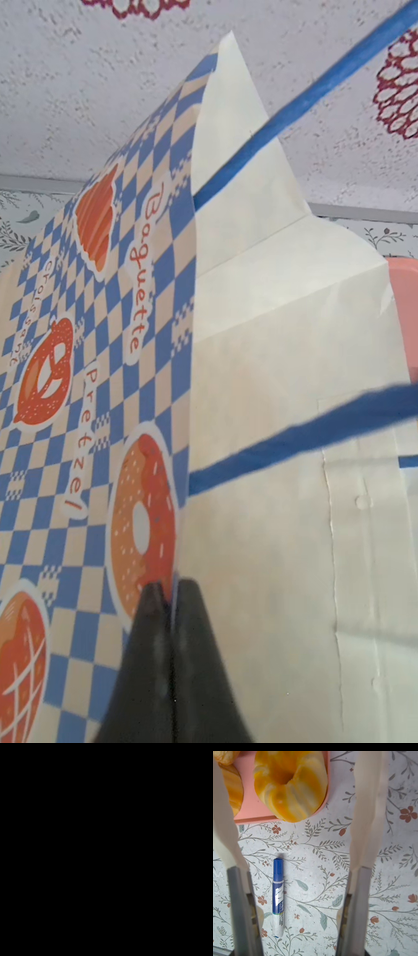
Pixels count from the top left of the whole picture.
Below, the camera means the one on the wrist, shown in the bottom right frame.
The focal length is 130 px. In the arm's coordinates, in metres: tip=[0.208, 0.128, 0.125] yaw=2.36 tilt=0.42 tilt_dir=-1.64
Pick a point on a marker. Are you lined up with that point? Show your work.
Marker: pixel (279, 897)
Where the gripper would land: (319, 884)
Gap right in the image ≈ -0.060 m
Gap up in the image ≈ -0.019 m
Image right, in the arm's axes = (cos(yaw), sin(yaw)) = (cos(2.36), sin(2.36)) = (-0.710, 0.704)
Image up, in the arm's axes = (-sin(yaw), cos(yaw)) = (-0.704, -0.710)
Move = gap right × image right + gap up × image up = -0.060 × (-0.710, 0.704) + (-0.019) × (-0.704, -0.710) = (0.056, -0.029) m
New position = tip + move = (0.208, 0.128) + (0.056, -0.029) = (0.264, 0.099) m
Distance to move = √(0.056² + (-0.029)²) = 0.063 m
Lined up (within 0.02 m)? 0.063 ≥ 0.02, so no
